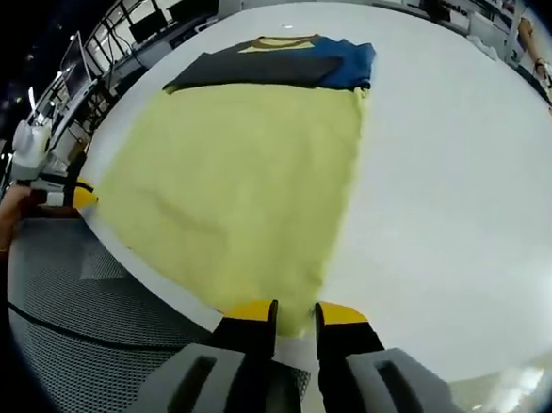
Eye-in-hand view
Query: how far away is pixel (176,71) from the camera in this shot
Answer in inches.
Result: 13.5 in
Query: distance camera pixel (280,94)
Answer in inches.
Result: 8.0 in
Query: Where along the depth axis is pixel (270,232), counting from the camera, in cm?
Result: 14.0 cm
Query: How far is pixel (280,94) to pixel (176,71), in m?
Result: 0.336 m
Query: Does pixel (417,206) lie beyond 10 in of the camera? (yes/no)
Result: no
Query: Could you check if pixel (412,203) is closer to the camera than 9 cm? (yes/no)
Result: no
